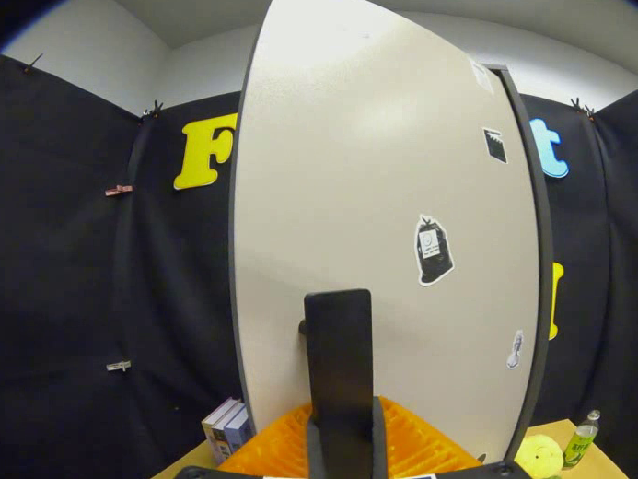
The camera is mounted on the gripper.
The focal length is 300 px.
- How far is pixel (568,360) located from pixel (194,330)? Report lengths in centimetres.
- 128cm
- Depth check: which is nearer the camera, pixel (135,147) or pixel (542,150)?
- Pixel (542,150)
- Distance of the yellow round soft toy at (539,458) relative to pixel (135,147)? Report lengths in centimetres.
- 173cm
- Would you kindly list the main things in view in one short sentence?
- There is a pale panel with stickers, a black and orange gripper, black curtains, colourful letters, clips, box-like or book-like items, a round yellow object and a green bottle.
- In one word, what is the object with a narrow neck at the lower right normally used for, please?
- Drinking
- I want to know how far the yellow round soft toy at (539,458) is from the camera. Report lengths in centimetres.
- 38cm
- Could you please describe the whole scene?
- A large pale panel with a dark edge and several black-and-white stickers fills the middle of the view, with a black and orange gripper in front of it. Black curtains hang behind it, decorated with yellow and blue letters. Some items rest on a light-coloured surface near the bottom.
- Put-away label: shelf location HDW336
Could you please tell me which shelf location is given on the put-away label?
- Shelf location HDW336
